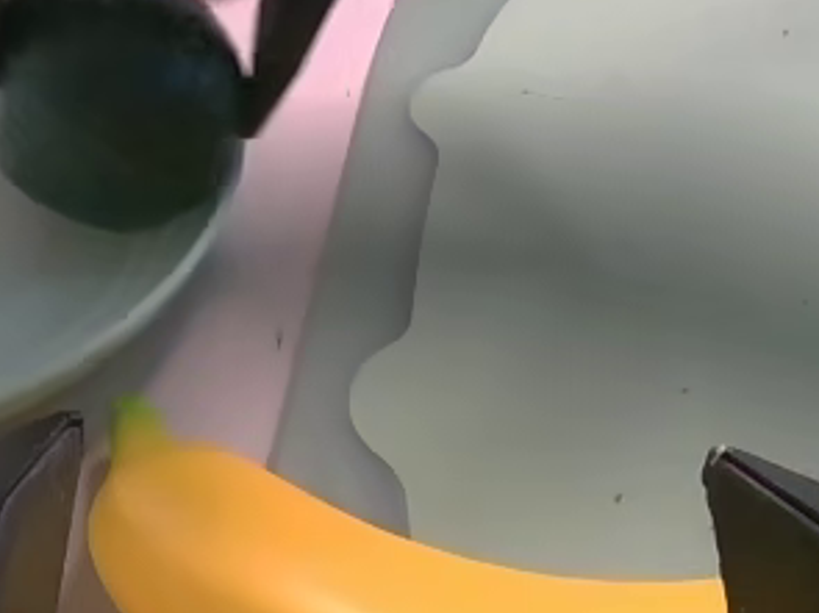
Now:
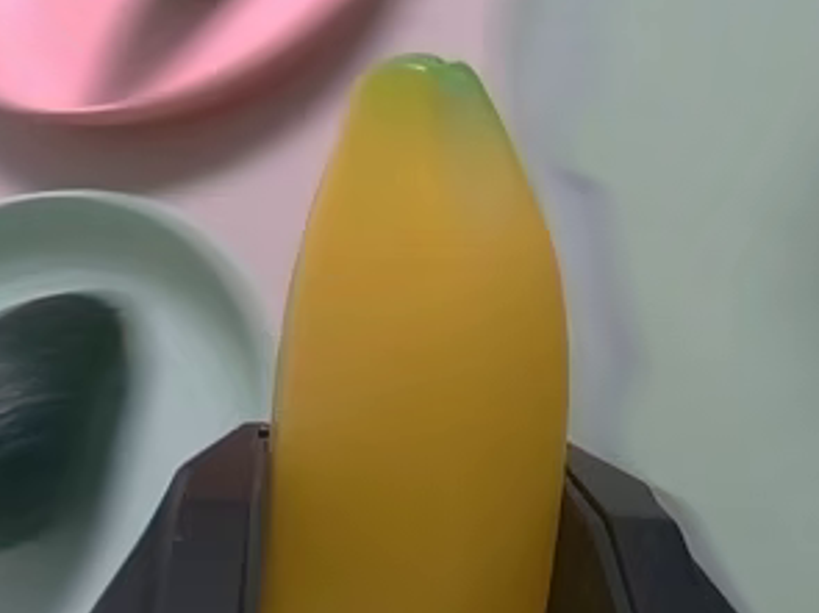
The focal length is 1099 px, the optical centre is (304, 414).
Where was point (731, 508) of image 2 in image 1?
[409, 480]
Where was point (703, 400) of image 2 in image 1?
[425, 365]
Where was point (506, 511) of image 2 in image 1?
moved
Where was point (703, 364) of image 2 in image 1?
[440, 331]
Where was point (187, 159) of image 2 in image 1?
hidden
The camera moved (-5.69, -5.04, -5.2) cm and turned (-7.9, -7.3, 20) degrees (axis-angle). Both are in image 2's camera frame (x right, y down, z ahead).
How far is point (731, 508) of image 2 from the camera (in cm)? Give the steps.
Same point in image 1: (409, 480)
Lens distortion: small
With the camera's turn undone = (409, 480) rotated by (7.9, 7.3, -20) degrees = (541, 265)
Parallax in y = 265 − 508 = -243 px
Pixels from centre = 265 − 414 = -149 px
Depth = (focal length × move down − pixels from centre × move ahead) / parallax = (1099 × (-5.04) − (-149) × (-5.2)) / (-243) = (-5538.96 − 774.8) / (-243) = -6313.76 / (-243) = 26.0 cm
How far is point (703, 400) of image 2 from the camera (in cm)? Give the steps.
Same point in image 1: (425, 365)
Lens distortion: small
With the camera's turn undone = (425, 365) rotated by (7.9, 7.3, -20) degrees = (518, 146)
Parallax in y = 146 − 400 = -254 px
Pixels from centre = 146 − 414 = -268 px
Depth = (focal length × move down − pixels from centre × move ahead) / parallax = (1099 × (-5.04) − (-268) × (-5.2)) / (-254) = (-5538.96 − 1393.6) / (-254) = -6932.56 / (-254) = 27.3 cm
